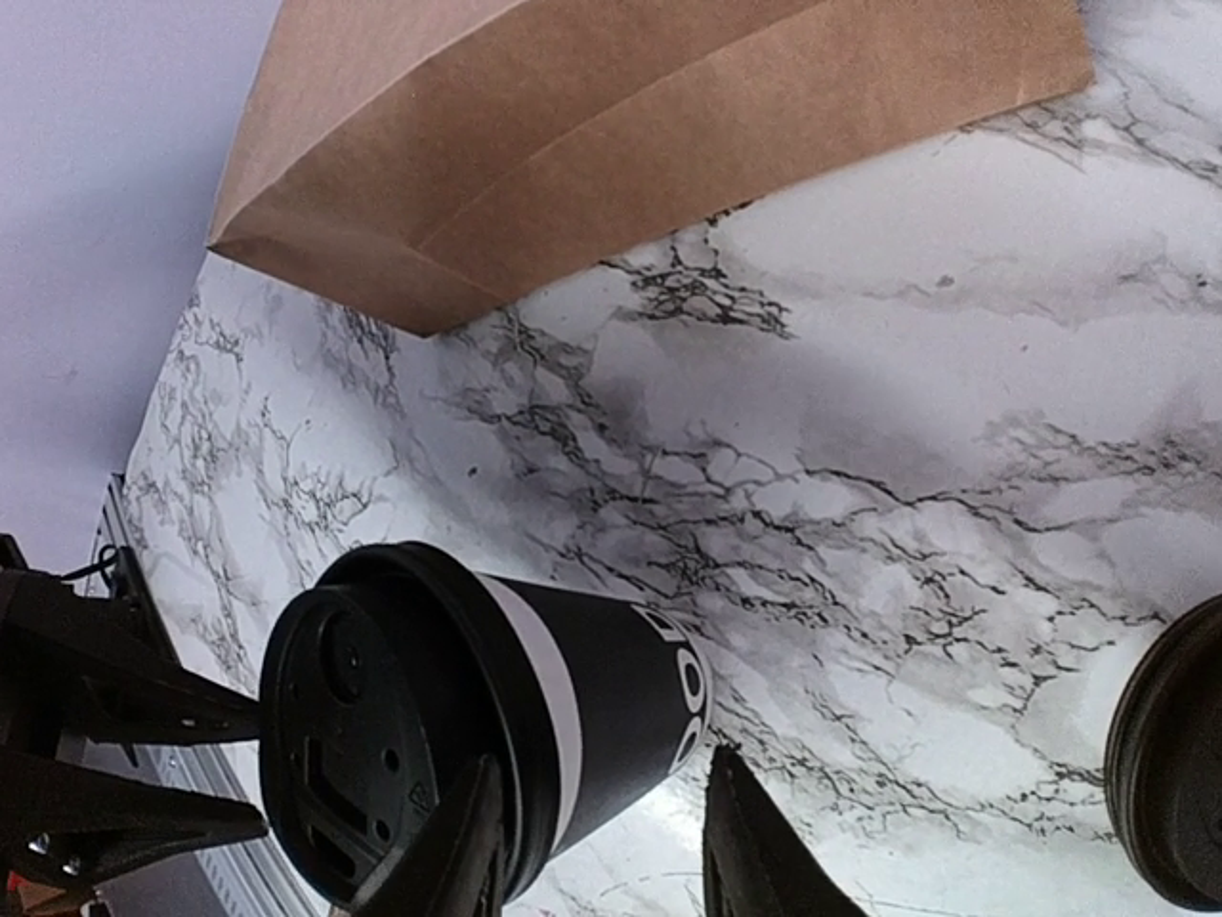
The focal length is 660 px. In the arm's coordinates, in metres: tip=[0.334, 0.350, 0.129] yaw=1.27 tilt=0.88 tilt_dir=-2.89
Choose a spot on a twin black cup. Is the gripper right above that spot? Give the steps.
Twin black cup: at (413, 667)
Where the gripper would land: (802, 697)
Error right in the image ≈ -0.034 m
Error up in the image ≈ 0.019 m
Image right, in the arm's axes = (cos(yaw), sin(yaw)) = (cos(1.27), sin(1.27)) = (0.296, 0.955)
Image up, in the arm's axes = (-sin(yaw), cos(yaw)) = (-0.955, 0.296)
Move = error right · image right + error up · image up = -0.034 · (0.296, 0.955) + 0.019 · (-0.955, 0.296) = (-0.028, -0.027) m
Target = tip + move = (0.334, 0.350) + (-0.028, -0.027) = (0.306, 0.323) m
Distance to move = √((-0.028)² + (-0.027)²) = 0.039 m
Lined up (within 0.02 m)? 0.039 ≥ 0.02, so no
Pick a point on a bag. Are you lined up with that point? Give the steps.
Bag: at (440, 157)
Where the gripper would land: (802, 697)
Error right in the image ≈ -0.072 m
Error up in the image ≈ 0.167 m
Image right, in the arm's axes = (cos(yaw), sin(yaw)) = (cos(1.27), sin(1.27)) = (0.296, 0.955)
Image up, in the arm's axes = (-sin(yaw), cos(yaw)) = (-0.955, 0.296)
Move = error right · image right + error up · image up = -0.072 · (0.296, 0.955) + 0.167 · (-0.955, 0.296) = (-0.181, -0.019) m
Target = tip + move = (0.334, 0.350) + (-0.181, -0.019) = (0.153, 0.331) m
Distance to move = √((-0.181)² + (-0.019)²) = 0.182 m
Lined up (within 0.02 m)? 0.182 ≥ 0.02, so no
